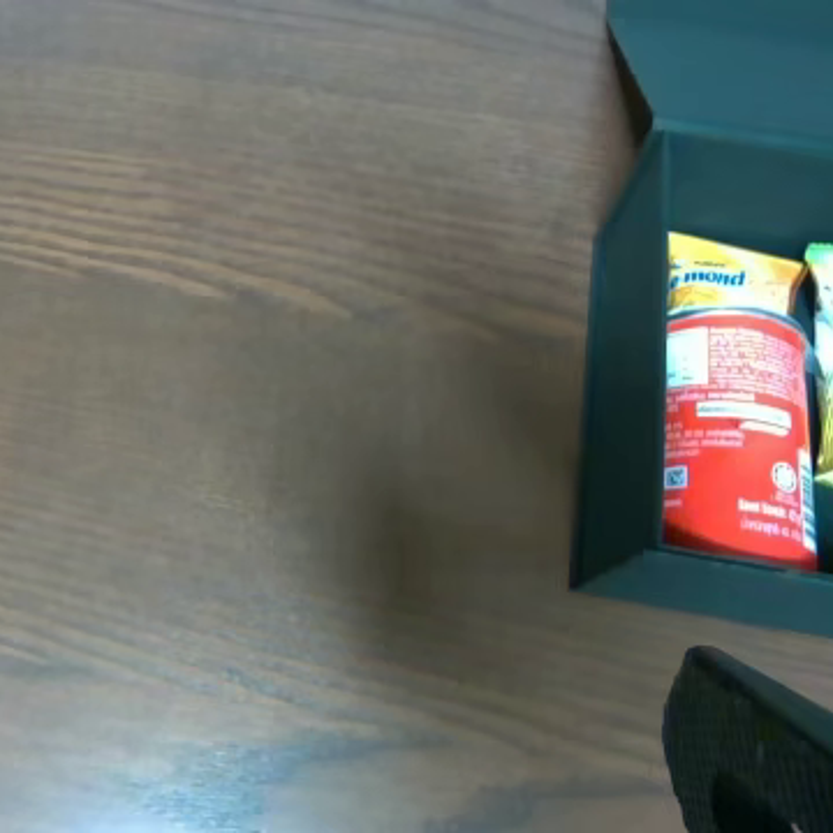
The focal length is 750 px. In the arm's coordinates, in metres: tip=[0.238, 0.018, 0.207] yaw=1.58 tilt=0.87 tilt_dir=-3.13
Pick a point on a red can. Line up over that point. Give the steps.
Red can: at (739, 473)
Where the gripper would land: (315, 728)
Gap right in the image ≈ 0.148 m
Gap up in the image ≈ 0.080 m
Image right, in the arm's axes = (cos(yaw), sin(yaw)) = (cos(1.58), sin(1.58)) = (-0.009, 1.000)
Image up, in the arm's axes = (-sin(yaw), cos(yaw)) = (-1.000, -0.009)
Move = gap right · image right + gap up · image up = 0.148 · (-0.009, 1.000) + 0.080 · (-1.000, -0.009) = (-0.081, 0.147) m
Target = tip + move = (0.238, 0.018) + (-0.081, 0.147) = (0.157, 0.165) m
Distance to move = √((-0.081)² + 0.147²) = 0.168 m
Lined up to begin with (within 0.02 m)? 0.168 ≥ 0.02, so no
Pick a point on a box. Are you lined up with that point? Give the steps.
Box: at (831, 137)
Where the gripper would land: (315, 728)
Gap right in the image ≈ 0.212 m
Gap up in the image ≈ 0.222 m
Image right, in the arm's axes = (cos(yaw), sin(yaw)) = (cos(1.58), sin(1.58)) = (-0.009, 1.000)
Image up, in the arm's axes = (-sin(yaw), cos(yaw)) = (-1.000, -0.009)
Move = gap right · image right + gap up · image up = 0.212 · (-0.009, 1.000) + 0.222 · (-1.000, -0.009) = (-0.224, 0.210) m
Target = tip + move = (0.238, 0.018) + (-0.224, 0.210) = (0.014, 0.228) m
Distance to move = √((-0.224)² + 0.210²) = 0.307 m
Lined up (within 0.02 m)? 0.307 ≥ 0.02, so no
